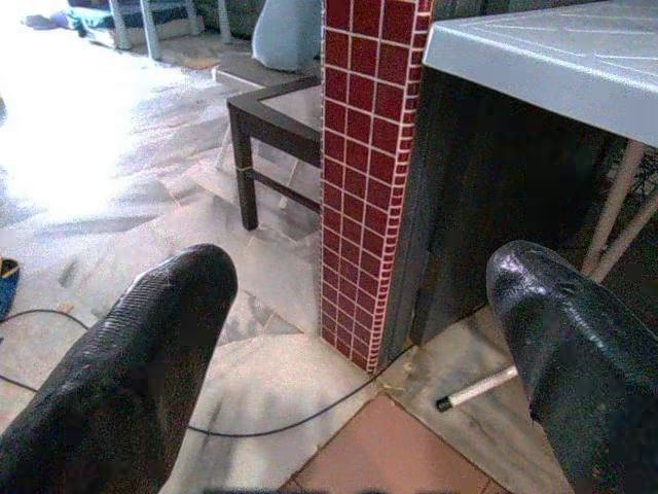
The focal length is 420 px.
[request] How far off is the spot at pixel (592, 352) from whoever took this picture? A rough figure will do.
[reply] 0.06 metres
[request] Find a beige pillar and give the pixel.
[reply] not in the image
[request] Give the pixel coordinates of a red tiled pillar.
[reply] (370, 176)
